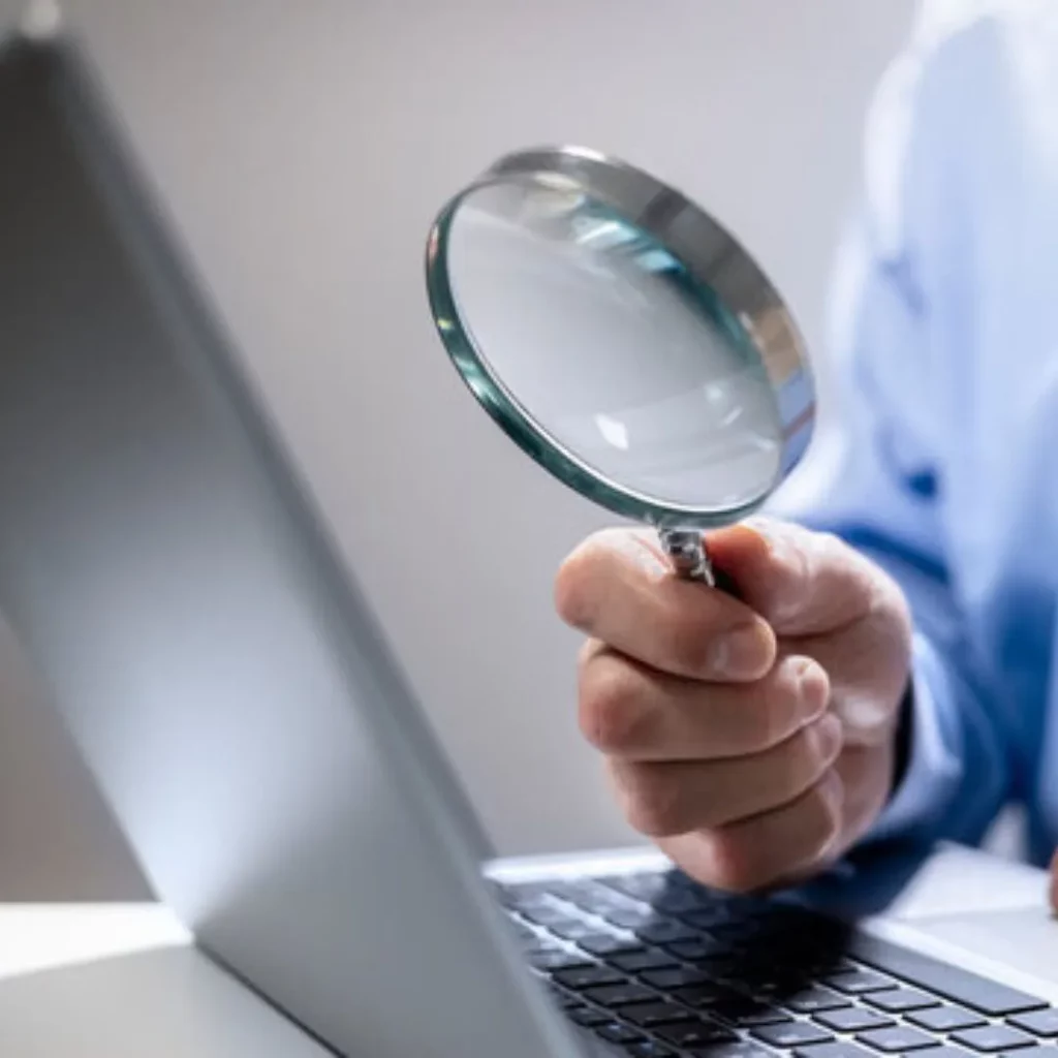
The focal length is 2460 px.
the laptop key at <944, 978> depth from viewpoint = 70 centimetres
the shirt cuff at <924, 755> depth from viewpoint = 90 centimetres
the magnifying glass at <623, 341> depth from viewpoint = 62 centimetres
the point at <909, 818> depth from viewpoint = 90 centimetres
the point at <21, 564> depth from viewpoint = 59 centimetres
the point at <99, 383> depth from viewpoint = 52 centimetres
